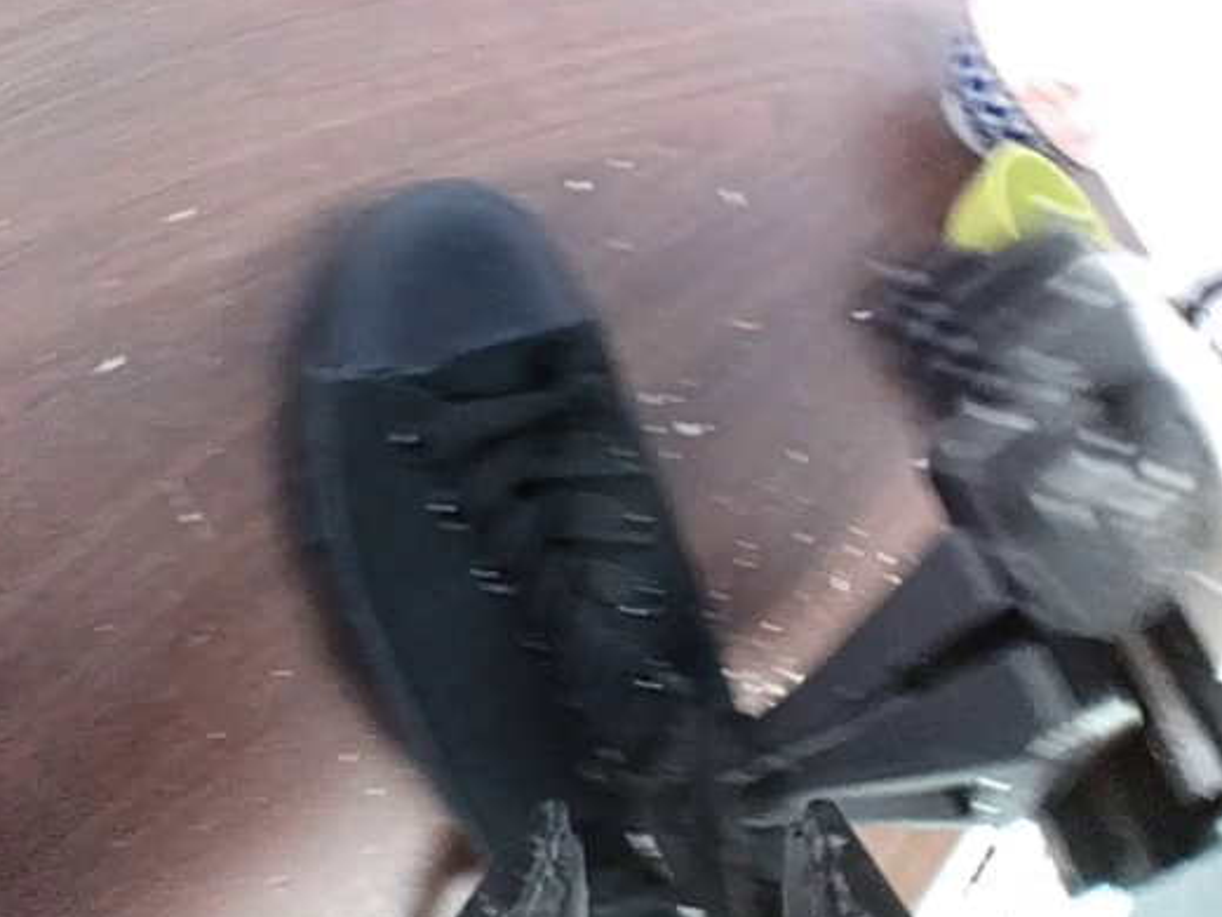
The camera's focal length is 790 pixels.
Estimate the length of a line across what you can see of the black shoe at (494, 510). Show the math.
Physical size ≈ 7.9 cm
Opposite edges: (327, 575), (645, 452)
Size in pixels = √((645 − 327)² + (575 − 452)²) = 341 px
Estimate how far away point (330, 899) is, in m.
0.15
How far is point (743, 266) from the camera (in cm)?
28.9
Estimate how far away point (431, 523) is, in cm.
16.4
